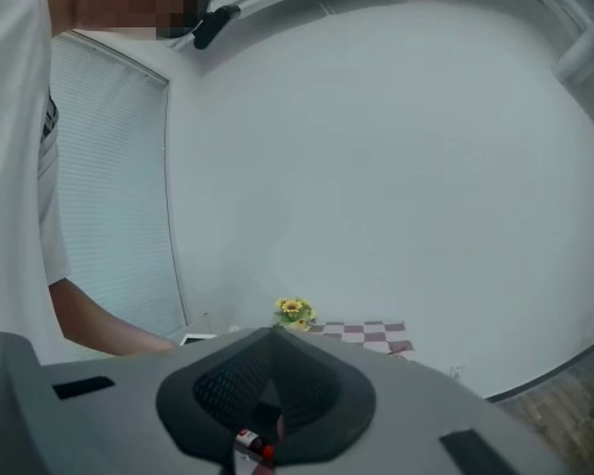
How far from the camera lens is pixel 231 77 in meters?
0.878

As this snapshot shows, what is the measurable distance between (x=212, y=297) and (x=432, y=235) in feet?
3.919

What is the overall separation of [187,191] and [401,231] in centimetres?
110.7

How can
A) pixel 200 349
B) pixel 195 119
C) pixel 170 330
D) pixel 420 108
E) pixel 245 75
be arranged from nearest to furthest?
pixel 200 349, pixel 420 108, pixel 170 330, pixel 245 75, pixel 195 119

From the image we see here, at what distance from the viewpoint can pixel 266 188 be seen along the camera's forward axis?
86.8 cm

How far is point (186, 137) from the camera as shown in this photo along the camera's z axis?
888 mm

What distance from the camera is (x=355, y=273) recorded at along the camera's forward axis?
77.6cm

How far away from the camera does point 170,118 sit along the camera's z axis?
777 millimetres

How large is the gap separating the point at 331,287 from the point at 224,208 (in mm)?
701

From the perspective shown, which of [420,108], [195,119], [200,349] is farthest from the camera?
[195,119]

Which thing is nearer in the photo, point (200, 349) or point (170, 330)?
point (200, 349)

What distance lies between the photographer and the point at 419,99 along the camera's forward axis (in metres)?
0.621

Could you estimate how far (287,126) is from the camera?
31.84 inches

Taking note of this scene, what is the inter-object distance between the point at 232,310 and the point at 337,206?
0.823 metres

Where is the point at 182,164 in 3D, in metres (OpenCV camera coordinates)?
(-0.651, -0.426, 0.870)

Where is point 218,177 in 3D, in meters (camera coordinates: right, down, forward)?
(-0.449, -0.348, 0.948)

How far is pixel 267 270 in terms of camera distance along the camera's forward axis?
0.899m

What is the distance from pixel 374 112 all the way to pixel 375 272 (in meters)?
0.702

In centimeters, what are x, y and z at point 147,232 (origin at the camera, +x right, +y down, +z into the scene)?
(-71.5, -2.2, 68.9)

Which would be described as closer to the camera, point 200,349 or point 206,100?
point 200,349

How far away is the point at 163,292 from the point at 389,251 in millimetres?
1085

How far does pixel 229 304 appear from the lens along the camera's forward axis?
99.1 centimetres
